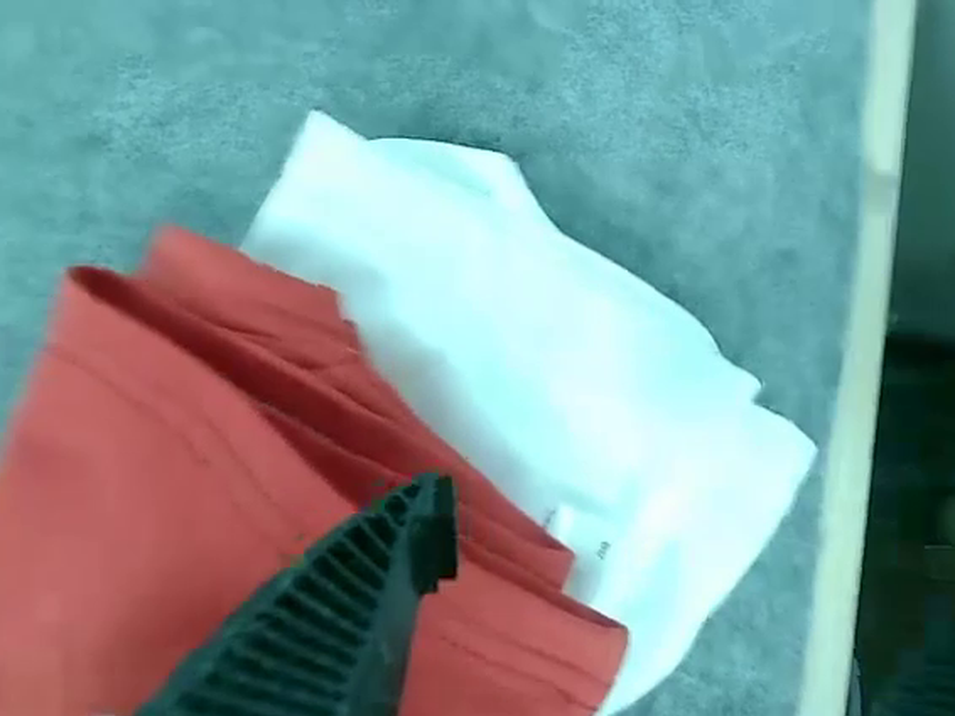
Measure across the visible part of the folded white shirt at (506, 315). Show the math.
Physical size ≈ 14.7 cm
Endpoints: (375, 138), (720, 606)
Apparent size = √((720 − 375)² + (606 − 138)²) = 581 px
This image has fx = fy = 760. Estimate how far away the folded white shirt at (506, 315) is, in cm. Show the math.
Depth = focal length × physical size / apparent size = 760 × 14.7 / 581 = 19.2 cm
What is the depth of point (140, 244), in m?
0.233
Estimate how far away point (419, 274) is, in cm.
19.7
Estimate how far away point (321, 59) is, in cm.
22.8
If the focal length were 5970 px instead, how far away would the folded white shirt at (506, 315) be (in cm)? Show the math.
Depth = focal length × physical size / apparent size = 5970 × 14.7 / 581 = 151.0 cm
